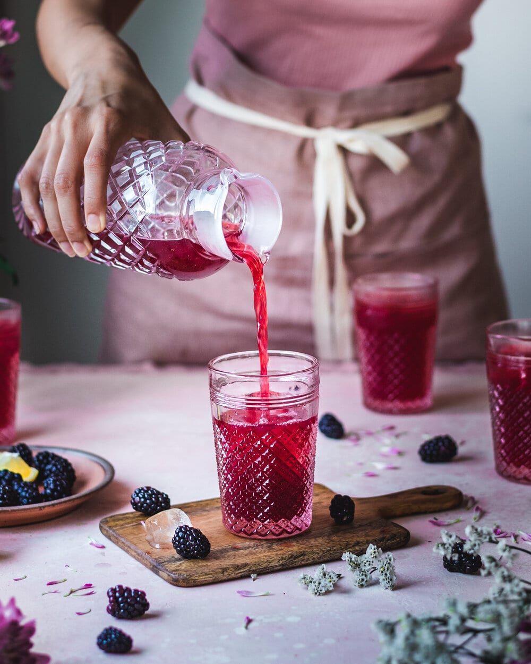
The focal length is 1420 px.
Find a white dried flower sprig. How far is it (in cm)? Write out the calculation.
Pixel: (371, 567)
Endpoints: (341, 557), (394, 573)
Apparent size = √((394 − 341)² + (573 − 557)²) = 55 px
Real size ≈ 3.5 cm
Distance from the camera = focal length × real size / apparent size = 1420 × 3.5 / 55 = 90.4 cm
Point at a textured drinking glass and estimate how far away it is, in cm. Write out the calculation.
Pixel: (265, 441)
Endpoints: (267, 538), (270, 352)
Apparent size = √((270 − 267)² + (538 − 352)²) = 186 px
Real size ≈ 12.7 cm
Distance from the camera = focal length × real size / apparent size = 1420 × 12.7 / 186 = 97.0 cm
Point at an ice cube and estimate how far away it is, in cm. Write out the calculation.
Pixel: (164, 526)
Endpoints: (148, 541), (185, 512)
Apparent size = √((185 − 148)² + (541 − 512)²) = 47 px
Real size ≈ 3.1 cm
Distance from the camera = focal length × real size / apparent size = 1420 × 3.1 / 47 = 93.7 cm
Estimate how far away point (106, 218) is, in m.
1.041
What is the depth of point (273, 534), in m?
0.968
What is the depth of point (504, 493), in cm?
105.7
